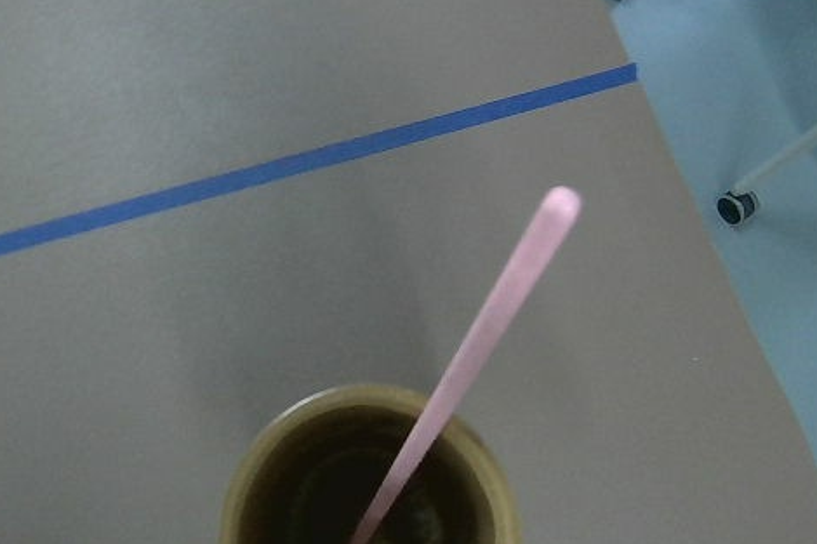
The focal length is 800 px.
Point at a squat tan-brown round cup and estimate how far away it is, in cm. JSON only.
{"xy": [346, 402], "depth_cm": 24.0}
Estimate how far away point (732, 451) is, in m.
0.36
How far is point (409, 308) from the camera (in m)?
0.37
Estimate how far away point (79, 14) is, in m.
0.41
